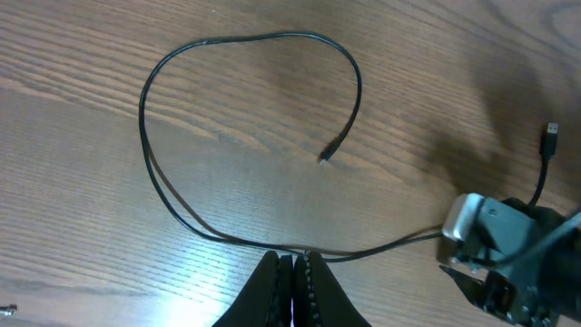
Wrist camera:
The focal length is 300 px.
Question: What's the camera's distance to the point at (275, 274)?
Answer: The distance from the camera to the point at (275, 274) is 7.6cm.

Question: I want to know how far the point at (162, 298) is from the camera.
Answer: The point at (162, 298) lies at roughly 32.0cm from the camera.

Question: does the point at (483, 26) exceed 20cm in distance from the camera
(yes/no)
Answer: yes

